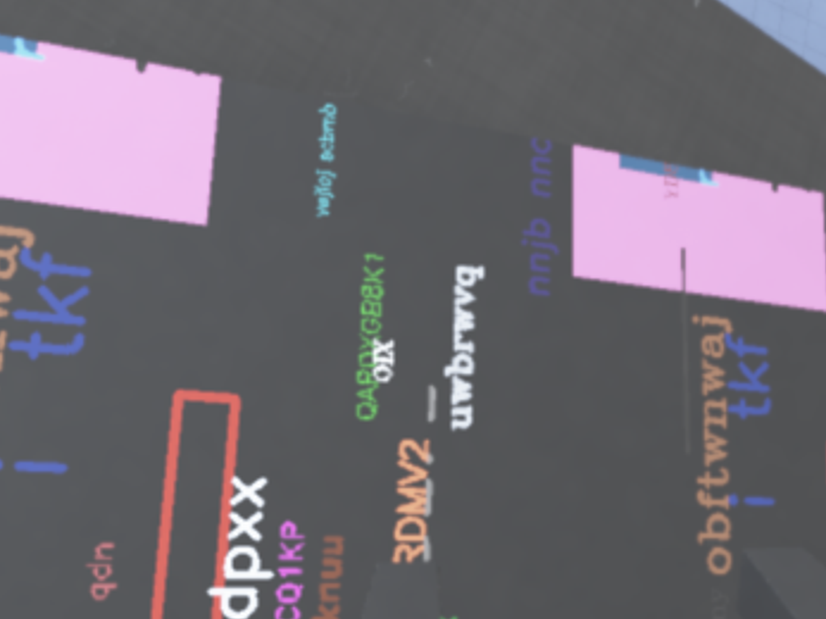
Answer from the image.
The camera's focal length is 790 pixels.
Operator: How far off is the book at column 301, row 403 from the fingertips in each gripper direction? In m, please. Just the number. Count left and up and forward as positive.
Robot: (+0.046, +0.002, +0.065)
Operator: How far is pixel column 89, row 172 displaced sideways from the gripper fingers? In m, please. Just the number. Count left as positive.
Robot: +0.087
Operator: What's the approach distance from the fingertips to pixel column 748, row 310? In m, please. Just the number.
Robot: 0.106
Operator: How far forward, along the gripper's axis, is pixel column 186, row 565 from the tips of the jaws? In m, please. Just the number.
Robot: 0.045
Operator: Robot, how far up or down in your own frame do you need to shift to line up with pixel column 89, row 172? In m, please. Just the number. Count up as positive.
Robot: +0.048
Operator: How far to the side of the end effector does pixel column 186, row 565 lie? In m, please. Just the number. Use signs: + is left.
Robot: +0.066
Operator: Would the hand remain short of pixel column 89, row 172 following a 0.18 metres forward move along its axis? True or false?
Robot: false
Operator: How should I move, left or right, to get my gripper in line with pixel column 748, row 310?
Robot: right
